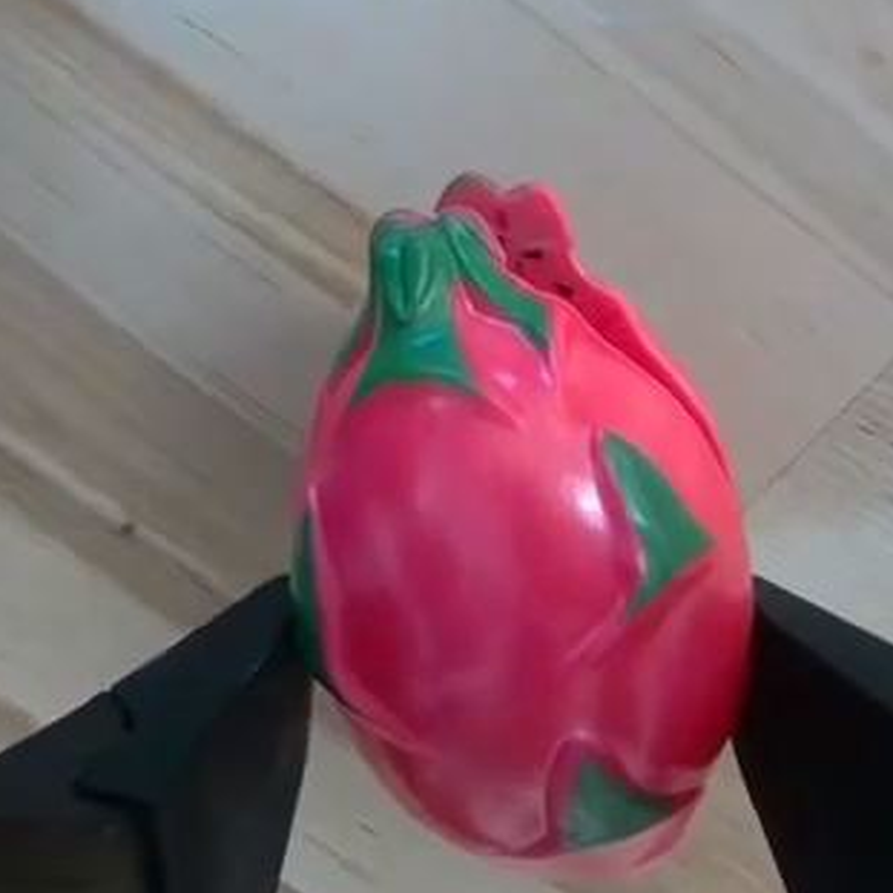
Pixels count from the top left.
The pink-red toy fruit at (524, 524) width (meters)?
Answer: 0.043 meters or so.
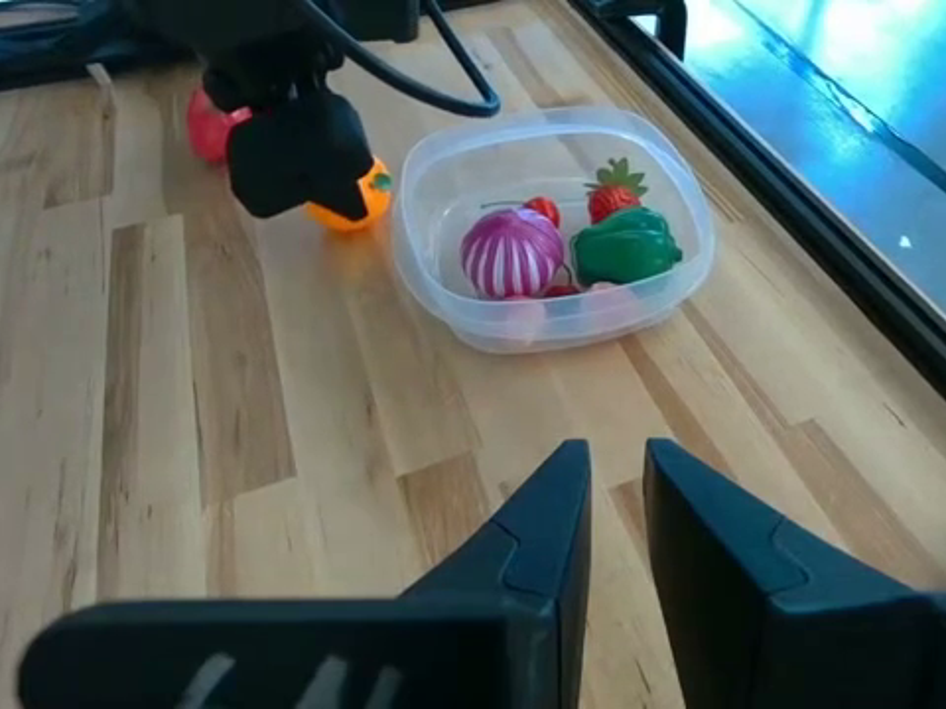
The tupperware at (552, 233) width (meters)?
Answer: 0.177 meters or so.
